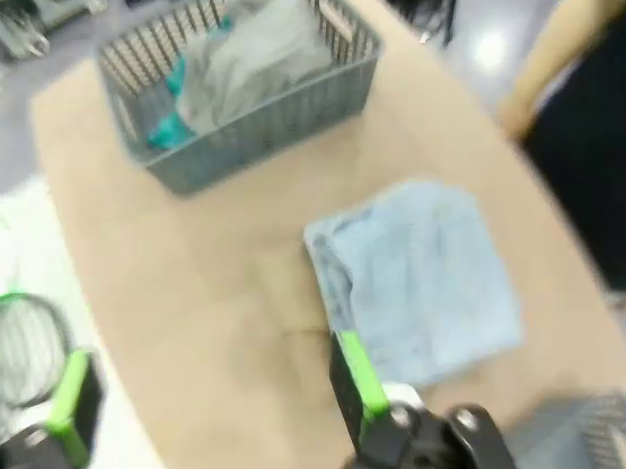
The distance from the camera to the spot at [209, 377] is 18 in.
As the crow flies, the spot at [11, 114] to the spot at [592, 77] is 83 in.
The straight-line distance between the spot at [522, 213] and the spot at [326, 3] is 15 in.
The depth of the spot at [547, 320] is 18 in.
The straight-line distance between the spot at [209, 377] and the spot at [547, 320] is 17 in.
The estimated depth of the spot at [522, 213] from the camera is 19 in.
Looking through the camera, the spot at [11, 114] is about 58 in away.
